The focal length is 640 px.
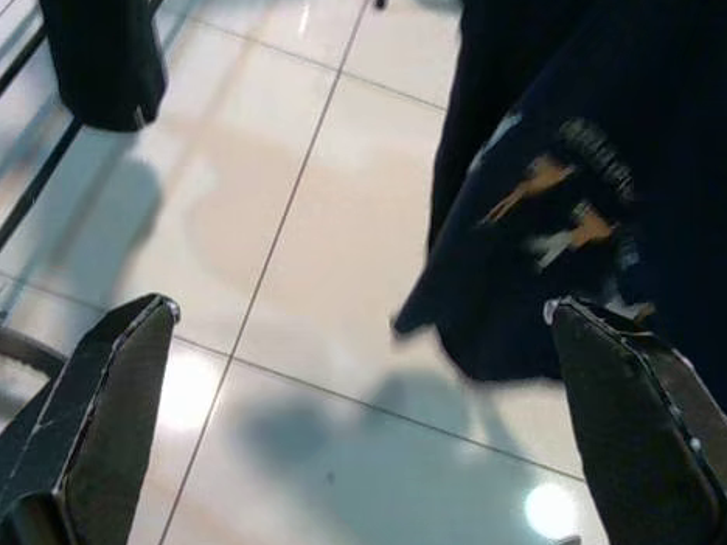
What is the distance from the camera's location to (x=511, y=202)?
16.64 inches

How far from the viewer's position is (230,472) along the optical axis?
28.61 inches

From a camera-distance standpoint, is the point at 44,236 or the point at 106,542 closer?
the point at 106,542

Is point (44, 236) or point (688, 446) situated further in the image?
point (44, 236)

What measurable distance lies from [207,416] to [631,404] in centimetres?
71.2

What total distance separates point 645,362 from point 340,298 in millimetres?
778

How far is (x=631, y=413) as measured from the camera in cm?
8.6

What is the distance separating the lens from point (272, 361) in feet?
2.63

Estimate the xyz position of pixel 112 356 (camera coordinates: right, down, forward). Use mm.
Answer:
(-33, 11, 83)

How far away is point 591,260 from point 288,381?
455 mm

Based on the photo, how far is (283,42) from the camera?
40.58 inches

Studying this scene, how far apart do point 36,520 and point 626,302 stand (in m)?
0.43

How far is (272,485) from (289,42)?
69.5cm

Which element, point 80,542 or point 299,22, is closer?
point 80,542

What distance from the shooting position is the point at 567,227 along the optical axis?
430 millimetres

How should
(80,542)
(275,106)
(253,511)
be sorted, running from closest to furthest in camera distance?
1. (80,542)
2. (253,511)
3. (275,106)

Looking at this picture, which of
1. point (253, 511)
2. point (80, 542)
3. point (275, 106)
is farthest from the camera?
point (275, 106)

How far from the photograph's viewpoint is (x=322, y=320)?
2.764 ft

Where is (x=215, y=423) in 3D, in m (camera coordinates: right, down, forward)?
(-0.175, 0.177, 0.746)

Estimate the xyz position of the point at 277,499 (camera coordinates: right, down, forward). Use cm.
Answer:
(-9.9, 25.7, 72.9)

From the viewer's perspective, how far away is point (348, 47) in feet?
3.48

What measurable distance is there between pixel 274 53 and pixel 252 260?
378mm

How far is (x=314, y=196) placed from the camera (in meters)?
0.92
